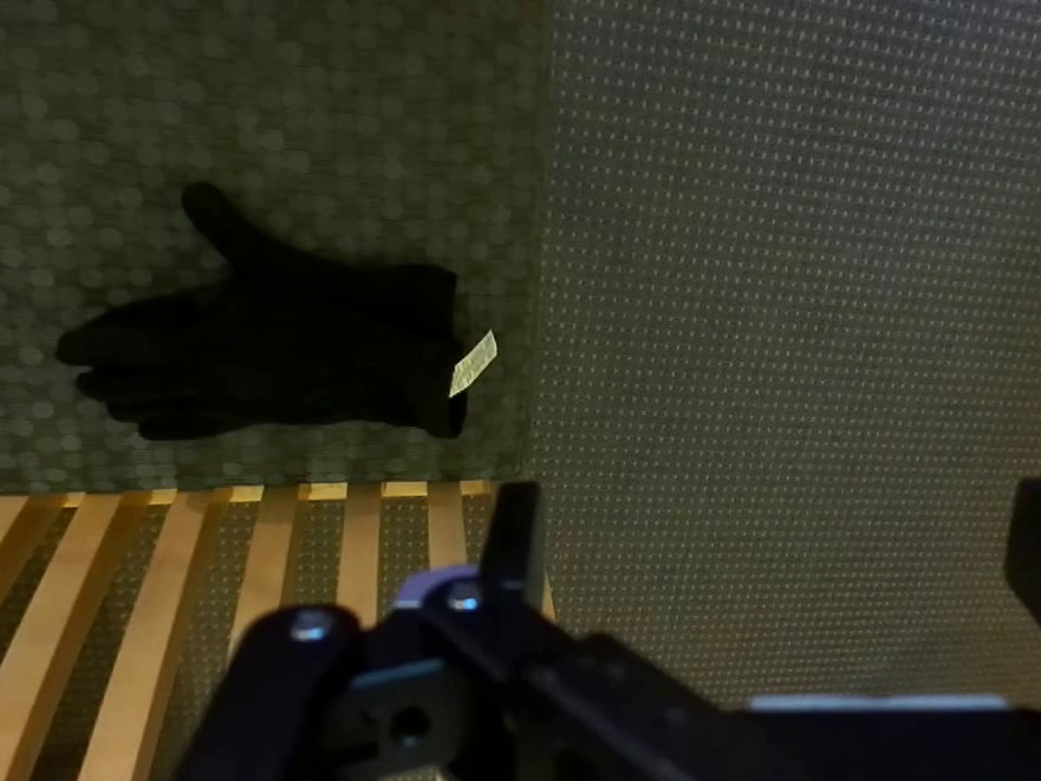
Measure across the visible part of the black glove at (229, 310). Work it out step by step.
Physical size ≈ 22.6 cm
Edges: (105, 312), (451, 309)
Size in pixels = √((451 - 105)² + (312 - 309)²) = 346 px
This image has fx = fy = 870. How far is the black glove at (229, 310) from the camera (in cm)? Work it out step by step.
Distance from the camera = focal length · physical size / size in pixels = 870 · 22.6 / 346 = 56.8 cm
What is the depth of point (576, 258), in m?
1.35
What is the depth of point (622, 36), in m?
1.22
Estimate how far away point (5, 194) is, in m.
0.55
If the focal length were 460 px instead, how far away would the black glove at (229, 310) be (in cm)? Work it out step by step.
Distance from the camera = focal length · physical size / size in pixels = 460 · 22.6 / 346 = 30.0 cm
